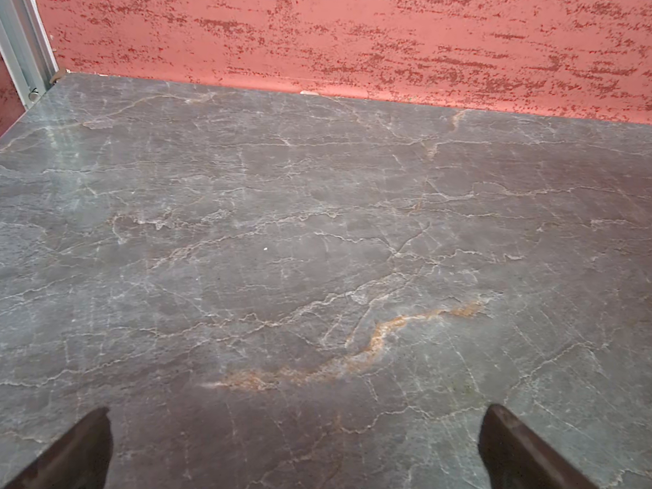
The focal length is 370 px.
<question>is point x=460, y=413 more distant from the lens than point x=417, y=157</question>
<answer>No.</answer>
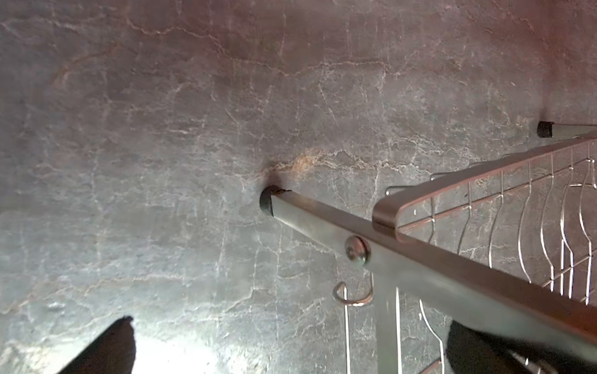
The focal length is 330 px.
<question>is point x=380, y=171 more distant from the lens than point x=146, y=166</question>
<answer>Yes.</answer>
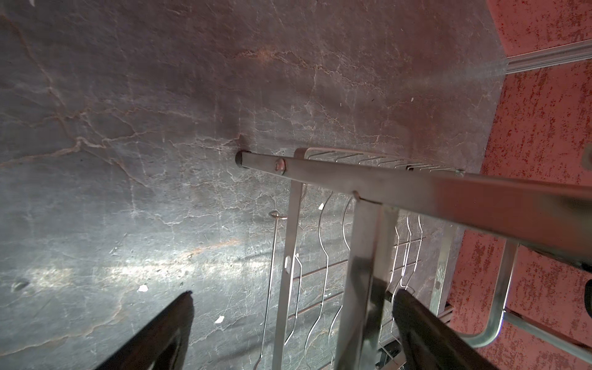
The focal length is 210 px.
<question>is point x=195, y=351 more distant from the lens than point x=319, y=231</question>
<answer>No.</answer>
